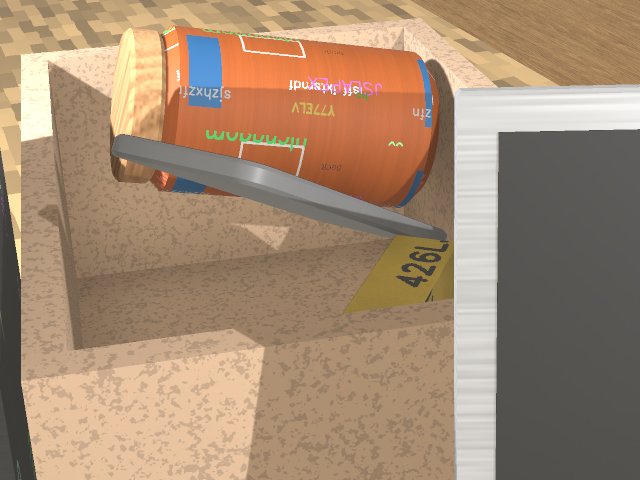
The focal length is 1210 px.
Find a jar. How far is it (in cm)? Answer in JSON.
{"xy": [279, 109], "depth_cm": 51.0}
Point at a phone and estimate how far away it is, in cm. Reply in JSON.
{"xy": [270, 187], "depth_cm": 40.2}
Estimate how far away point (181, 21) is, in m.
1.068
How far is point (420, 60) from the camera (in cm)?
54.4
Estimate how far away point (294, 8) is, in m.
1.096
